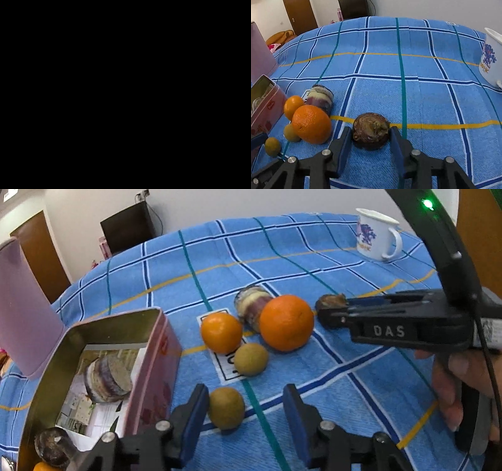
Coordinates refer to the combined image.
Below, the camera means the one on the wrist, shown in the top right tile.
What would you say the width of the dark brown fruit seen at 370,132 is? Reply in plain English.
The real-world width of the dark brown fruit seen at 370,132 is close to 3.5 centimetres.

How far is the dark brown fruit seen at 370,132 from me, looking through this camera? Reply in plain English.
The camera's distance to the dark brown fruit seen at 370,132 comes out to 10.8 centimetres.

